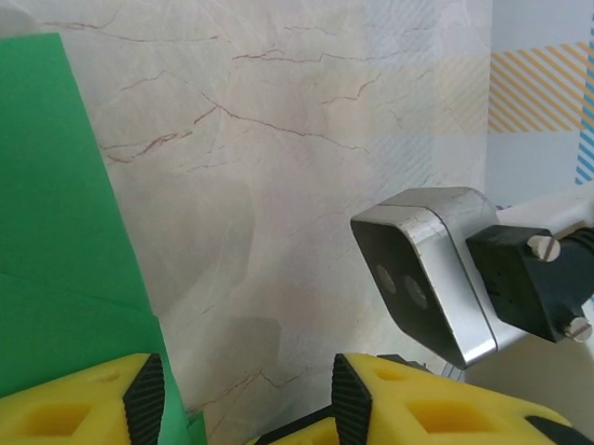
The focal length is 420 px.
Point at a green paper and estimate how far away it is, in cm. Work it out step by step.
Location: (8, 192)
Edge pixels: (26, 37), (26, 278)
Size in pixels = 278 - 37 = 241 px
Physical size: about 4.1 cm
Depth = focal length * physical size / size in pixels = 420 * 4.1 / 241 = 7.1 cm
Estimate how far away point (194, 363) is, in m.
0.12
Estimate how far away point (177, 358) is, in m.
0.11
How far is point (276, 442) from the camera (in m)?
0.13
